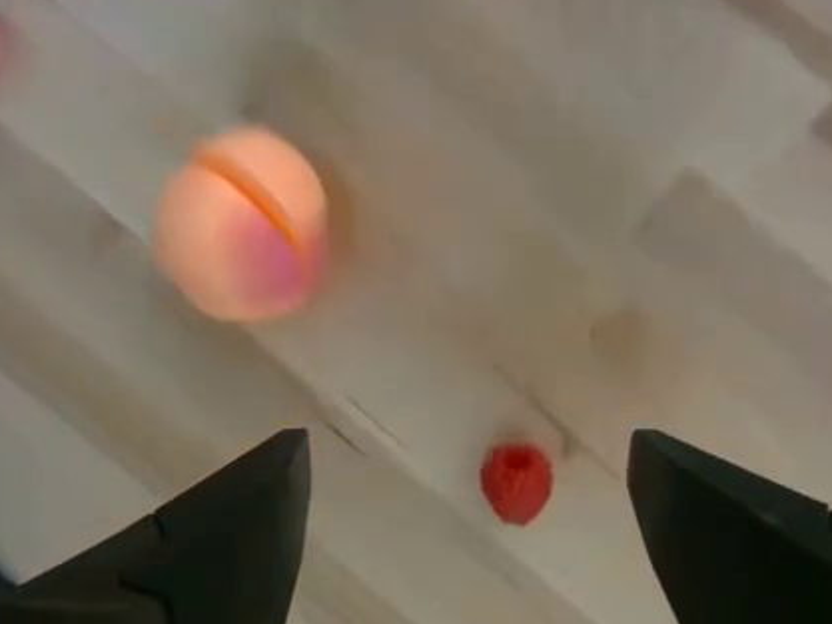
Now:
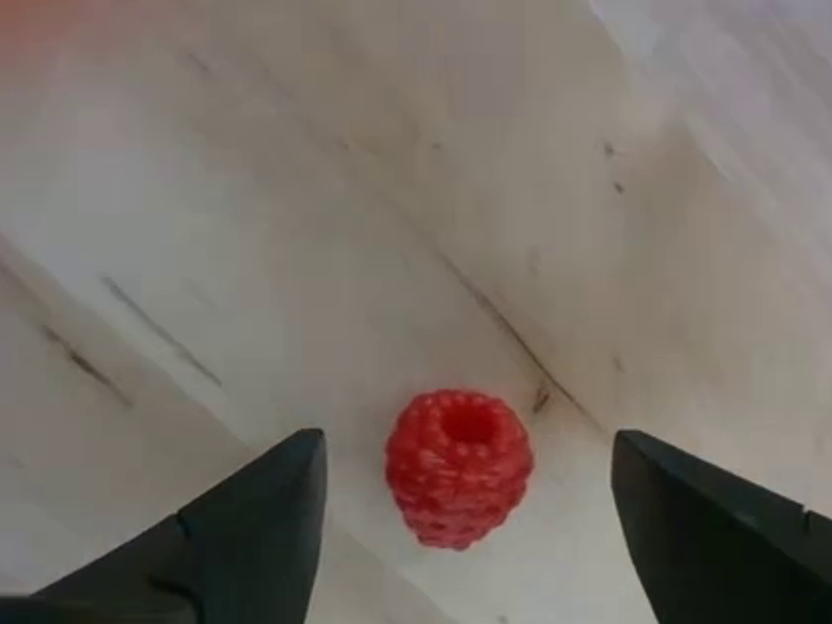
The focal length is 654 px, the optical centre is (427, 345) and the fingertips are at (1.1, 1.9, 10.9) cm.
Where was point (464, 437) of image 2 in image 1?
[513, 465]
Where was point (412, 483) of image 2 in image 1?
[492, 490]
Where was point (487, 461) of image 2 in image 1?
[524, 474]
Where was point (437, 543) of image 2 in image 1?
[509, 522]
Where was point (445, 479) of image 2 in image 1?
[507, 488]
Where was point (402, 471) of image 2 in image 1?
[487, 484]
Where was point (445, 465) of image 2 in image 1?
[506, 480]
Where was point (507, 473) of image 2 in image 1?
[535, 480]
